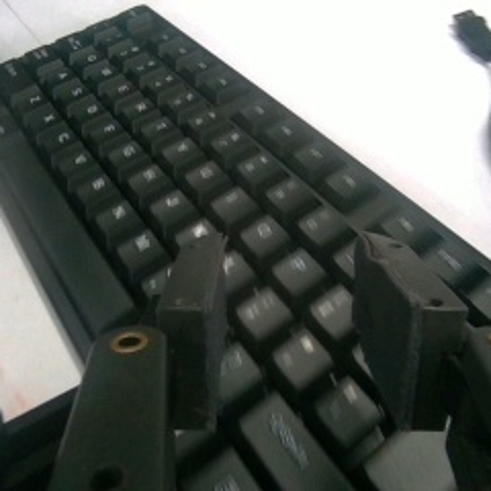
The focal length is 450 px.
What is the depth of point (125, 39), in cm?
24.7
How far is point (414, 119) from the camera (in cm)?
22.5
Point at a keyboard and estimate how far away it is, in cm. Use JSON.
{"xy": [142, 154], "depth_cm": 18.9}
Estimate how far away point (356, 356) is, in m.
0.13
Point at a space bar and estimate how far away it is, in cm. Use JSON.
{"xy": [97, 291], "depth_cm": 15.2}
